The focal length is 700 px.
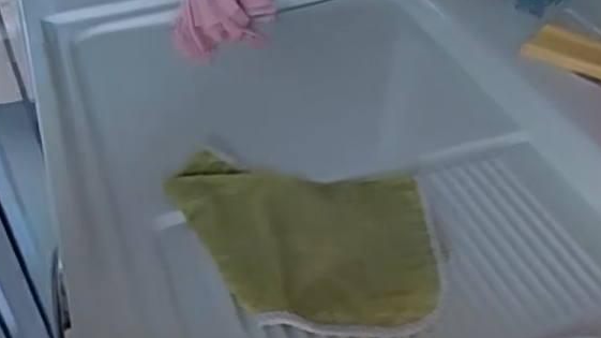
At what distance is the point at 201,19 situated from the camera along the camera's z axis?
0.862 metres

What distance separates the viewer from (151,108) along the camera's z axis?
1.096 m

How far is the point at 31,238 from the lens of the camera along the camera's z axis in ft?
4.384

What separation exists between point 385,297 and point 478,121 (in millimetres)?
545

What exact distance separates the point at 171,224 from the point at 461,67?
20.78 inches

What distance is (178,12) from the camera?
89.7 cm

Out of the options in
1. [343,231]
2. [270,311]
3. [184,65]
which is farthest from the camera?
[184,65]

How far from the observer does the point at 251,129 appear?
1097 mm

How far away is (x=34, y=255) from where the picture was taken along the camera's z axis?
4.415ft

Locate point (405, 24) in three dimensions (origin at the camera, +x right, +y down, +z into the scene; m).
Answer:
(0.143, -0.197, 0.954)

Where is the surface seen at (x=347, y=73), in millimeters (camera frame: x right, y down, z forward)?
(70, -141, 1034)

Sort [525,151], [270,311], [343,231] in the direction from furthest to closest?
[525,151] → [343,231] → [270,311]

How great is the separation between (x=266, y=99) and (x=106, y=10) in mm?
281

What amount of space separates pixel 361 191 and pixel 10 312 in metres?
1.000

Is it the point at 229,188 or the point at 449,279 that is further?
the point at 229,188

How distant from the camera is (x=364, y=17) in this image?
0.953 meters

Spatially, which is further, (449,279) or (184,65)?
(184,65)

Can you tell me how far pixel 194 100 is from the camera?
1.076m

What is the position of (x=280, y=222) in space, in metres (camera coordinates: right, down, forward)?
(-0.018, 0.047, 0.615)

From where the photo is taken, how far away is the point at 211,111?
1.081m

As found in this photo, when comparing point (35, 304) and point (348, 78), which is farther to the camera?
point (35, 304)

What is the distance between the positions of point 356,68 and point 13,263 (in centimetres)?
77.9

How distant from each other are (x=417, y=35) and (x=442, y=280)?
480 millimetres
